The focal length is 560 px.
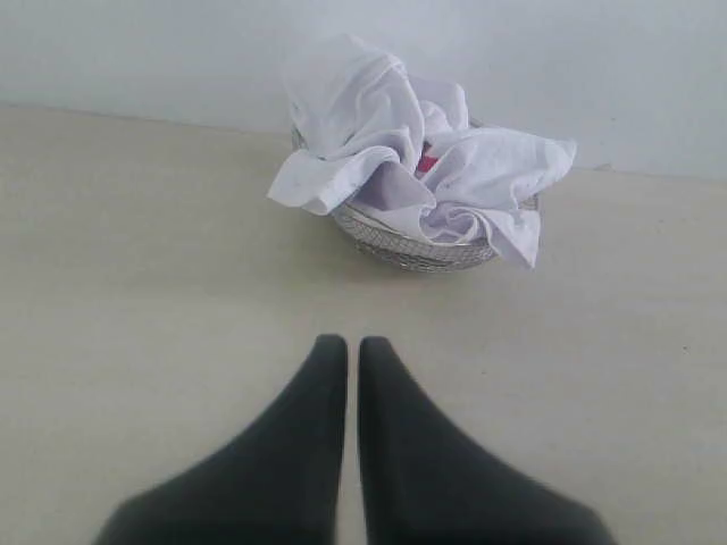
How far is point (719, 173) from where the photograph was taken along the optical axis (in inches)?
27.88

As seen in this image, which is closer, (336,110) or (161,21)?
(336,110)

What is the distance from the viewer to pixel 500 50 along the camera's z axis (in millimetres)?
627

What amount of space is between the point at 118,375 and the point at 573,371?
28.4cm

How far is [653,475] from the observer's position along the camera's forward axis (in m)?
0.31

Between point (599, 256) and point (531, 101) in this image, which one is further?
point (531, 101)

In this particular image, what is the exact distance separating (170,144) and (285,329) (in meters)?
0.32

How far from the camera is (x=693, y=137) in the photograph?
681mm

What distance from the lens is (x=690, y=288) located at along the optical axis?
1.526ft

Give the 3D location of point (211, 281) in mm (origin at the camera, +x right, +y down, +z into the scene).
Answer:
(-111, 25, 416)

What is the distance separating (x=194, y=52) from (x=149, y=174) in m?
0.17

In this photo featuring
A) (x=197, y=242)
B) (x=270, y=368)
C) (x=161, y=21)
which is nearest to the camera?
(x=270, y=368)

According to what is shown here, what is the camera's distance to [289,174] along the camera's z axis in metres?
0.44

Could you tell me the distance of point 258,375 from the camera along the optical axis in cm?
34.6

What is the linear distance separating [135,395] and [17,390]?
0.07m

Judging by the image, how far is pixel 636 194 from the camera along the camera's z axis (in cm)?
61.3

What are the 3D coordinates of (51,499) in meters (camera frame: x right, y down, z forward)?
(-0.149, 0.121, 0.271)

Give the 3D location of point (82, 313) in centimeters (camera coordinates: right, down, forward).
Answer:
(-18.5, 4.4, 37.5)

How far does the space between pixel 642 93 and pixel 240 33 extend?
18.19 inches

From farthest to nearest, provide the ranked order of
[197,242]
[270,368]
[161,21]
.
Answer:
[161,21] → [197,242] → [270,368]

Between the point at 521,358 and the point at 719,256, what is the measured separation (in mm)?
273

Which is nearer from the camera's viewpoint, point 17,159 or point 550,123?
point 17,159

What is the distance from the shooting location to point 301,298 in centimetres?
41.0
